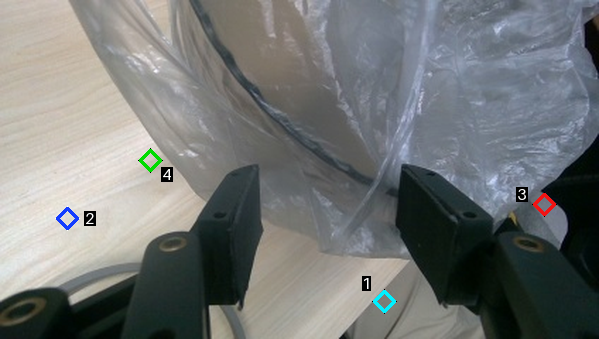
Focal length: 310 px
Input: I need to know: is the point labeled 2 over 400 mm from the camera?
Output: no
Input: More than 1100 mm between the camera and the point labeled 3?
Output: yes
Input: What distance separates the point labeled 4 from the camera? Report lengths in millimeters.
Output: roughly 314 mm
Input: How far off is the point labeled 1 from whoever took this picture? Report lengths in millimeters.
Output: roughly 456 mm
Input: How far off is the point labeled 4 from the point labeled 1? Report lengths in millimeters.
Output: roughly 378 mm
